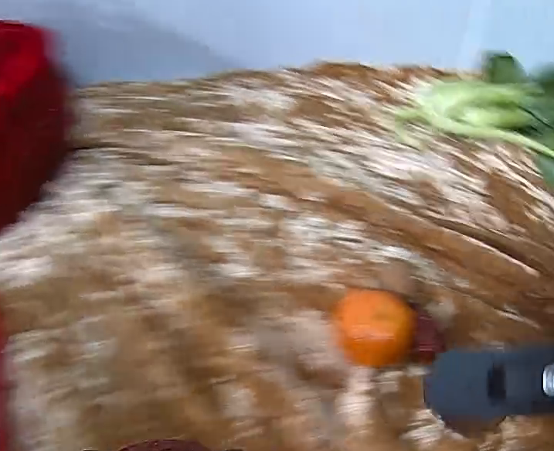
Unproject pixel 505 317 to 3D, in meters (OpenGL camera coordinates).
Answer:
(0.128, -0.042, -0.237)

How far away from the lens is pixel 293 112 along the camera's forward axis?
0.327 meters

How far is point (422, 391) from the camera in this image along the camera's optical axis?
0.204m

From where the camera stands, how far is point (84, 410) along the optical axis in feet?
0.530

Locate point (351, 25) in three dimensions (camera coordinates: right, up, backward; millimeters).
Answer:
(68, 165, -367)

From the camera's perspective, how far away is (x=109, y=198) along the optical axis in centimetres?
24.3

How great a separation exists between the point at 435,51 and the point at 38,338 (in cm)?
38.9

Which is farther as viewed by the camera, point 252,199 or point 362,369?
point 252,199

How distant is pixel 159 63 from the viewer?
348 mm

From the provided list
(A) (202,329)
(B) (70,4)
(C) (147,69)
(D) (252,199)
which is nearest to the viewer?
(A) (202,329)

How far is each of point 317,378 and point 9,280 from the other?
15.3cm

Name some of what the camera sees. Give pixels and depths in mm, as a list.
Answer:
- orange [374,326]: 199 mm
- brown mottled cloth [222,221]: 245 mm

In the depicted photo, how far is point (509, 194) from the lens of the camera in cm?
30.7

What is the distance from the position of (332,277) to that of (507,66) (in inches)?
11.76

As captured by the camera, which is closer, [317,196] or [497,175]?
[317,196]

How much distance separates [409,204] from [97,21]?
0.805 feet

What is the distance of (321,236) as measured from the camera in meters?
0.251

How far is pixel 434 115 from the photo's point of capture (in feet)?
1.136
